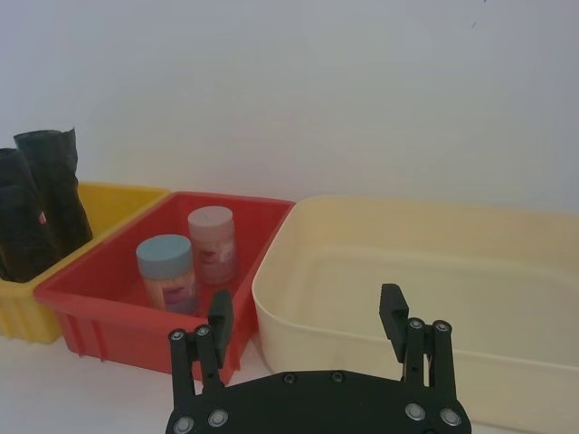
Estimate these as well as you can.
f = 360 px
Give the depth of the red bin seen at (91, 280) relative to the camera. (Unit: cm) Roughly is fine. Tell me briefly.
Answer:
35 cm.
Are the camera and the spot at pixel (251, 50) more than 71 cm apart?
Answer:
No.
closest to cam between the cream bin seen at (470, 271) and the spot at pixel (459, 13)? Answer in a sentence.
Answer:
That's the spot at pixel (459, 13).
